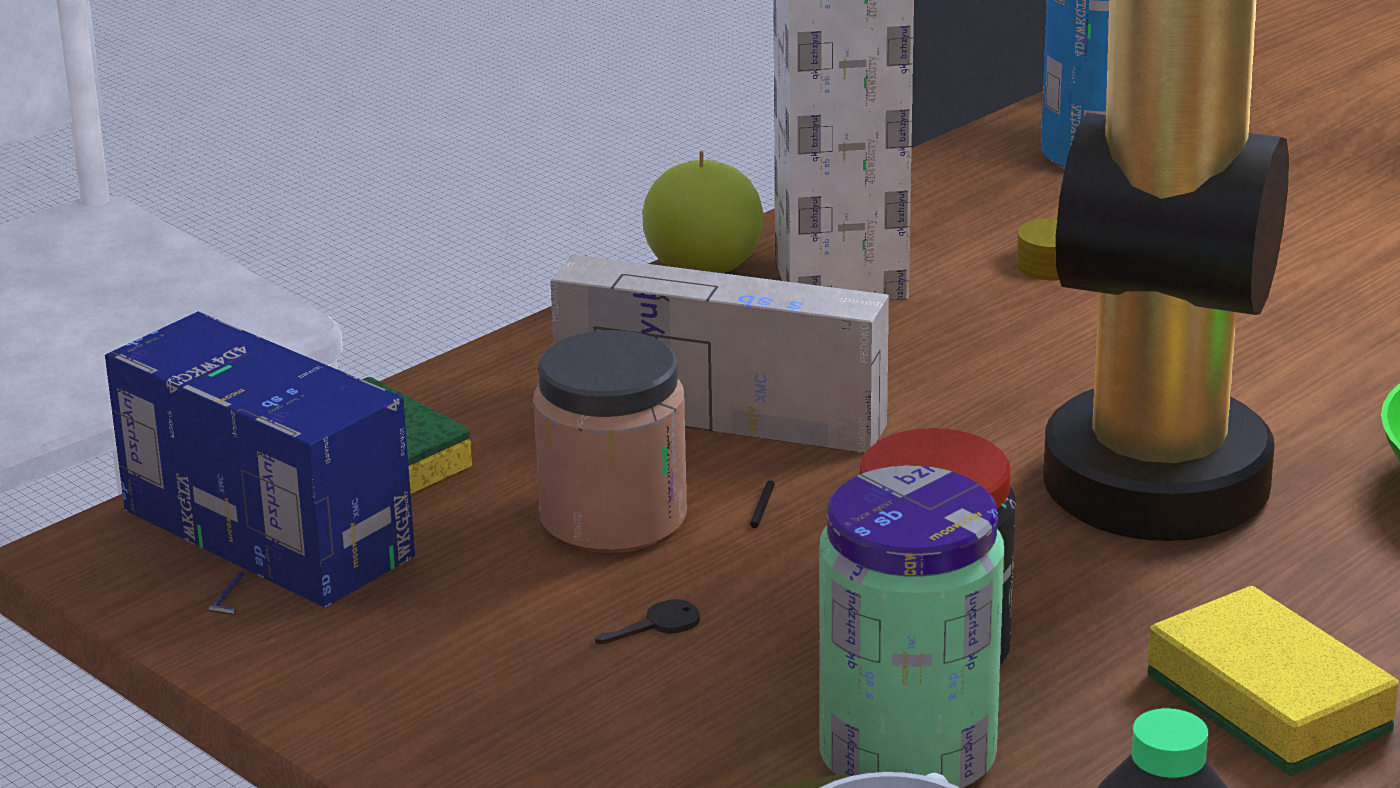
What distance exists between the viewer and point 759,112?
4.20 metres

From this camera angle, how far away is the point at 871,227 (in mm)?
1788

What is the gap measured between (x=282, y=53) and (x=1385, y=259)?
282.1 centimetres

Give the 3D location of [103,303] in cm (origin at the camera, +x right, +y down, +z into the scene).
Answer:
(-53.6, -8.1, 266.2)

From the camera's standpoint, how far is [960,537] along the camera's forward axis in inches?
51.25

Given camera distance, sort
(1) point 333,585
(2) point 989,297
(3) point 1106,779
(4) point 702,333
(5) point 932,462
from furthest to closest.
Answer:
1. (2) point 989,297
2. (4) point 702,333
3. (1) point 333,585
4. (5) point 932,462
5. (3) point 1106,779

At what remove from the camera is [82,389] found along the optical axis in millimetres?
2518

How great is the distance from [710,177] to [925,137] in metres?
2.02

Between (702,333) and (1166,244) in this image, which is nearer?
(1166,244)

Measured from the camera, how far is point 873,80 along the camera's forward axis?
5.718 ft

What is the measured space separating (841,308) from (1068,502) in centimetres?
16.4

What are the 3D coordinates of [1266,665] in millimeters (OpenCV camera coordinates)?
(268, 128, 1400)

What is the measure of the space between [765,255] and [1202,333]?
0.41 metres

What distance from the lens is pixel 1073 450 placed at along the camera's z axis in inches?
61.97

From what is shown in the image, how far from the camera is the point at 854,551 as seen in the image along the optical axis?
1.31 m

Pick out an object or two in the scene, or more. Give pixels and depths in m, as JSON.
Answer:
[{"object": "jar", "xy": [910, 625], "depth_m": 1.308}, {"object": "box", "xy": [746, 346], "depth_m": 1.638}]

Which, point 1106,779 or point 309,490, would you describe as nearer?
point 1106,779

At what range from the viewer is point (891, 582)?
4.273 feet
